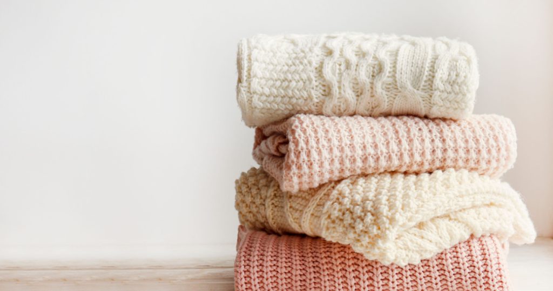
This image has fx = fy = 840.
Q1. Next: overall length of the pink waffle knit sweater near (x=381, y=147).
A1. 31.4 cm end to end.

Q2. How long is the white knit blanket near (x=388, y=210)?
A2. It's 34.5 cm long.

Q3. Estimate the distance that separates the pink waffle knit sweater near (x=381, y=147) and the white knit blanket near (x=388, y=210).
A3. approx 8.7 cm

